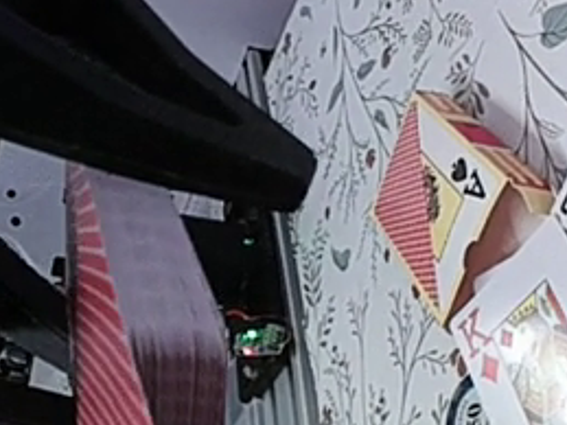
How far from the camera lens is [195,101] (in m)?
0.13

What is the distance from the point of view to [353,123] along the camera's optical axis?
1.437 ft

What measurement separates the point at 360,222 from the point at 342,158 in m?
0.05

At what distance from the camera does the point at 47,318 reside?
0.563 ft

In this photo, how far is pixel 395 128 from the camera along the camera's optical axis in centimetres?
38.9

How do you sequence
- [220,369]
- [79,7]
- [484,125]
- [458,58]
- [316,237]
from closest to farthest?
[220,369] < [79,7] < [484,125] < [458,58] < [316,237]

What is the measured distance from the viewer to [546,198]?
0.26 m

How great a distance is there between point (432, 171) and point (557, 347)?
97 millimetres

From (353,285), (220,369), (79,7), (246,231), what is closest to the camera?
(220,369)

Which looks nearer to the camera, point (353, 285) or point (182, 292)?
point (182, 292)

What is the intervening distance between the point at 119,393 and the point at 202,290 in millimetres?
18

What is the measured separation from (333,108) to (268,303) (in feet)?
0.45

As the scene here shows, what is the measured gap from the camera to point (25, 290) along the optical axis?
0.578 feet

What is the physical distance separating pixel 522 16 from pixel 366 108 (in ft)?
0.47

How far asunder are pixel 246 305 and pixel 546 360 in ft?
0.99

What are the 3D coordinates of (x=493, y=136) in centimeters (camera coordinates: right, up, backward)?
(8.7, 2.9, -29.9)

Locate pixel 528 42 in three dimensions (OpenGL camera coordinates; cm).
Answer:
(10.1, 6.6, -28.8)

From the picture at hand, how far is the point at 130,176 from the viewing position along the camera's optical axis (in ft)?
0.36

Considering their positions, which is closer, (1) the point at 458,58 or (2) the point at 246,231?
(1) the point at 458,58

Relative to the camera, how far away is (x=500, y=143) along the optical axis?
29.0 centimetres

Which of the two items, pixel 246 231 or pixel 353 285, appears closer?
pixel 353 285

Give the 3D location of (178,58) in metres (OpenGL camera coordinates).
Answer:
(-0.019, 0.028, -0.132)

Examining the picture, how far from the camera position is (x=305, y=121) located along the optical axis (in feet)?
1.68
